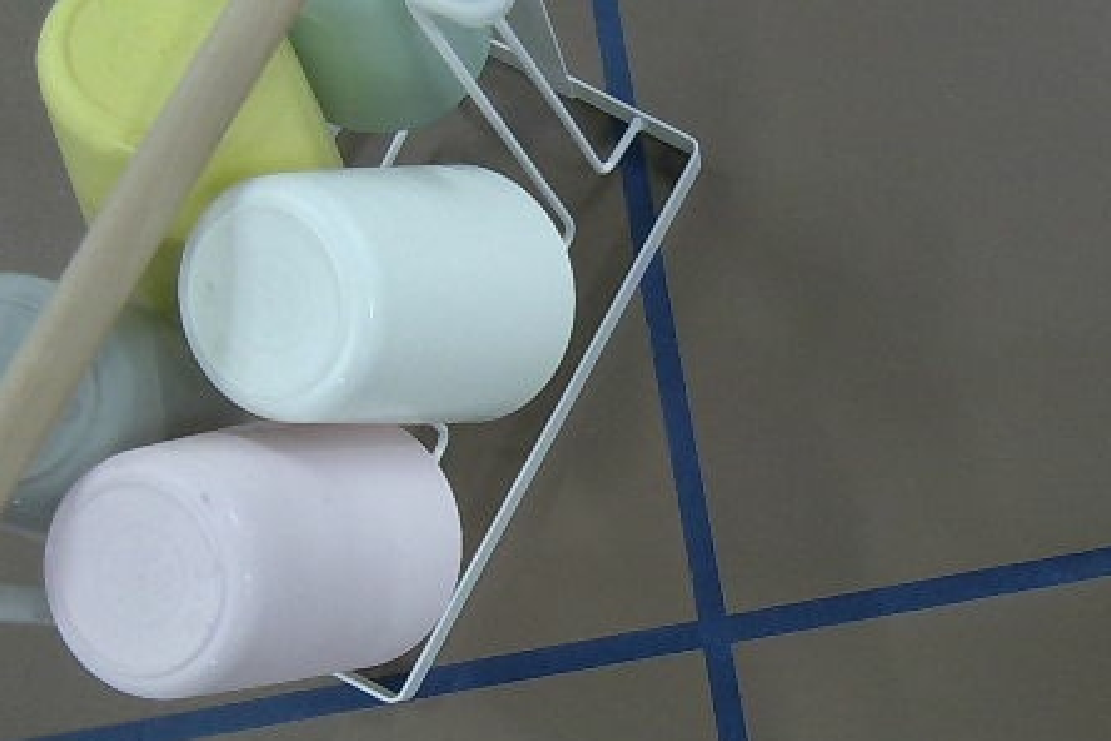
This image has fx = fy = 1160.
Quick one: depth of the cup seen at <253, 554>? Measure in cm. Answer in JSON.

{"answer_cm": 25.9}

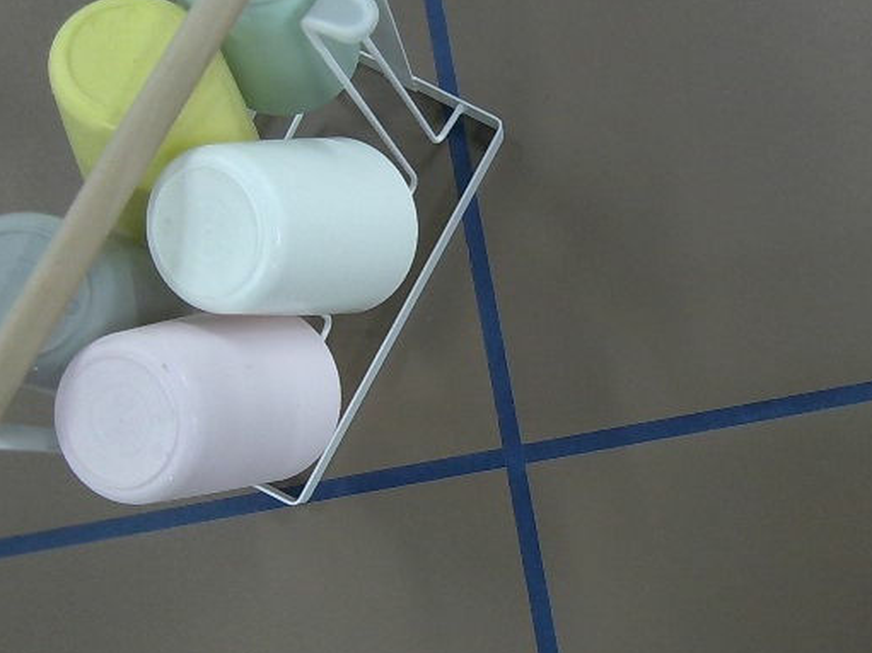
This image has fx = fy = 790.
Quick one: depth of the cup seen at <273, 225>? Measure in cm. Answer in JSON.

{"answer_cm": 26.4}

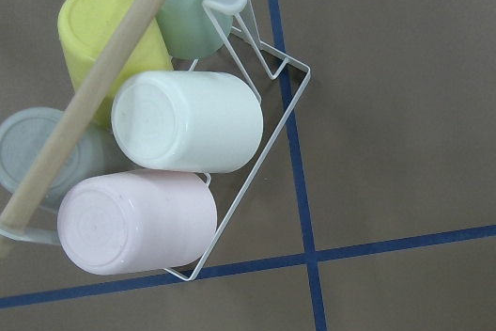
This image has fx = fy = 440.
Quick one: depth of the cup seen at <178, 120>? Measure in cm. Answer in JSON.

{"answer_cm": 25.4}

